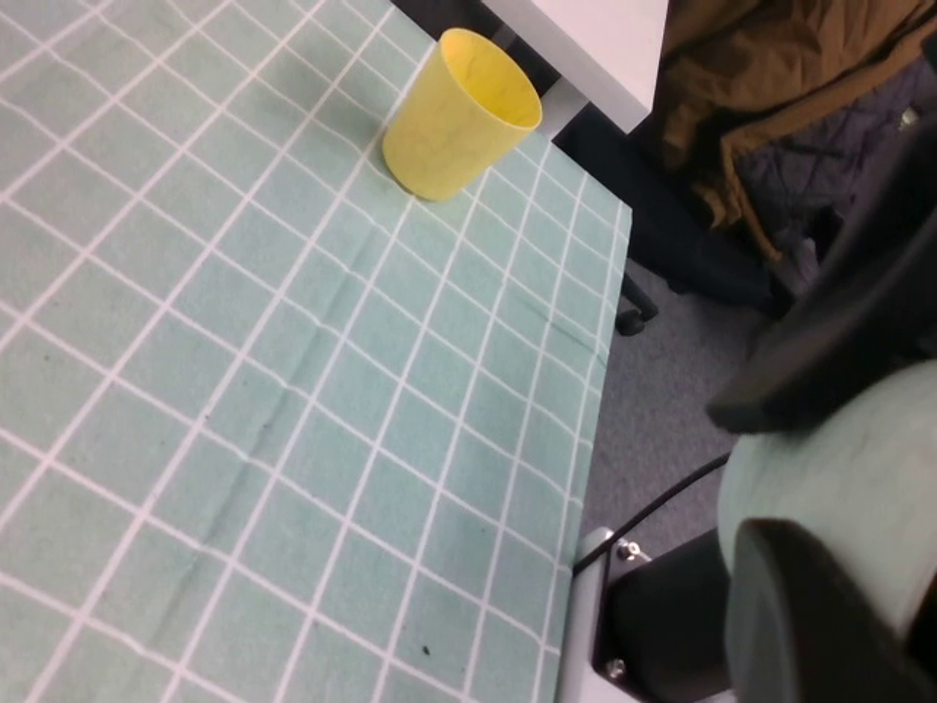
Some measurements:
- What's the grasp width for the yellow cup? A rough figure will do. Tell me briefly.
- Width-wise, the yellow cup comes in at 7 cm.
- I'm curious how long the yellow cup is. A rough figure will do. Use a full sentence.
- The longest measurement of the yellow cup is around 10 cm.
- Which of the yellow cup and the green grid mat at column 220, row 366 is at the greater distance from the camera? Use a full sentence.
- Of the yellow cup and the green grid mat, the more remote from the camera is the yellow cup.
